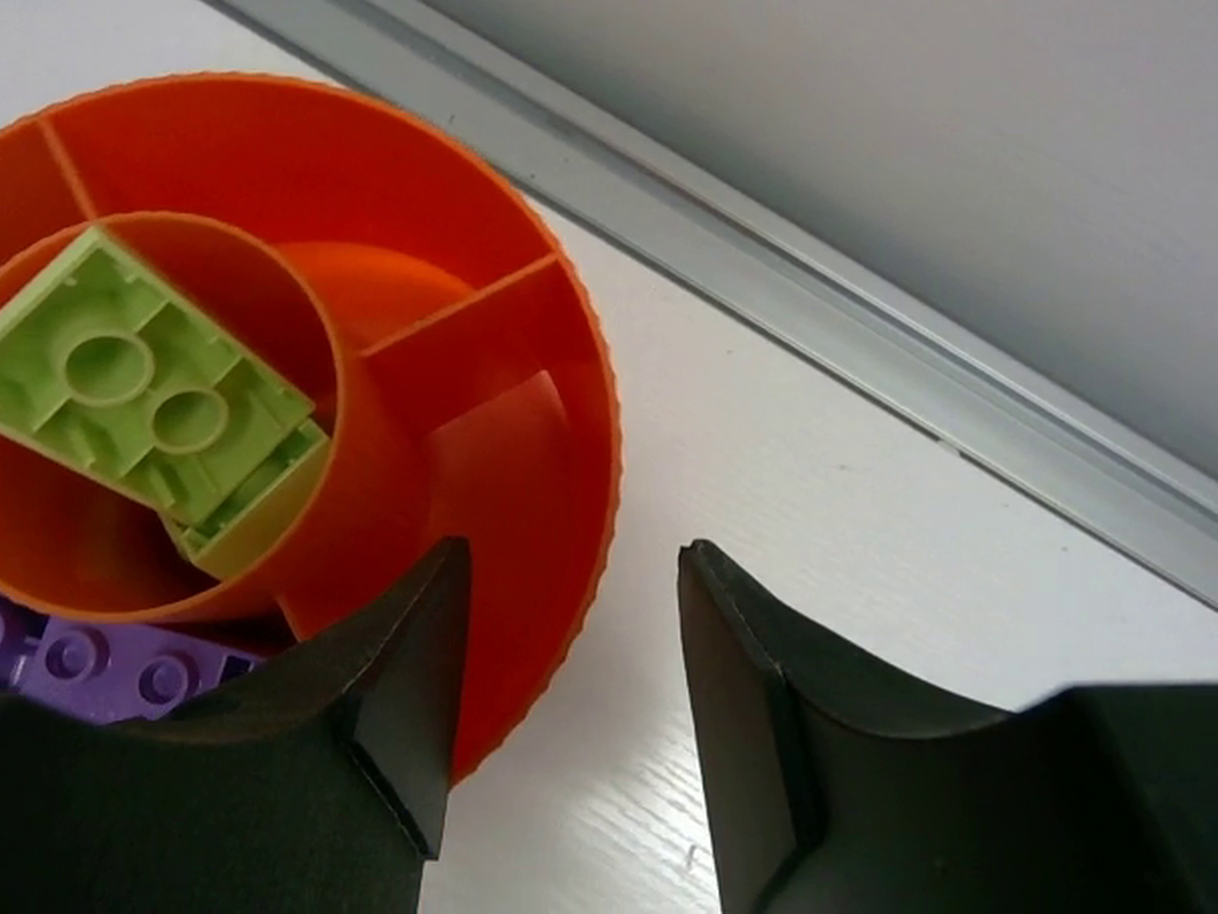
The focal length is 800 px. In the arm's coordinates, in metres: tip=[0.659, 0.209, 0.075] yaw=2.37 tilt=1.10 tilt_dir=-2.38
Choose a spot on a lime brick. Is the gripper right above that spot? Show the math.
Lime brick: pixel (131, 401)
Going straight down, the gripper lands at: (573, 555)
Gap right in the picture ≈ -0.070 m
Gap up in the picture ≈ 0.021 m
Picture right, in the arm's axes = (cos(yaw), sin(yaw)) = (cos(2.37), sin(2.37)) = (-0.717, 0.697)
Picture up, in the arm's axes = (-sin(yaw), cos(yaw)) = (-0.697, -0.717)
Move = gap right · picture right + gap up · picture up = -0.070 · (-0.717, 0.697) + 0.021 · (-0.697, -0.717) = (0.036, -0.064) m
New position = tip + move = (0.659, 0.209) + (0.036, -0.064) = (0.695, 0.145) m
Length of the move = √(0.036² + (-0.064)²) = 0.073 m
Lined up (within 0.02 m)? 0.073 ≥ 0.02, so no
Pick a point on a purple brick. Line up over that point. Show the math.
Purple brick: pixel (51, 657)
Going straight down, the gripper lands at: (573, 555)
Gap right in the picture ≈ -0.091 m
Gap up in the picture ≈ -0.018 m
Picture right, in the arm's axes = (cos(yaw), sin(yaw)) = (cos(2.37), sin(2.37)) = (-0.717, 0.697)
Picture up, in the arm's axes = (-sin(yaw), cos(yaw)) = (-0.697, -0.717)
Move = gap right · picture right + gap up · picture up = -0.091 · (-0.717, 0.697) + (-0.018) · (-0.697, -0.717) = (0.078, -0.051) m
New position = tip + move = (0.659, 0.209) + (0.078, -0.051) = (0.737, 0.158) m
Length of the move = √(0.078² + (-0.051)²) = 0.093 m
Lined up before the move (within 0.02 m)? 0.093 ≥ 0.02, so no
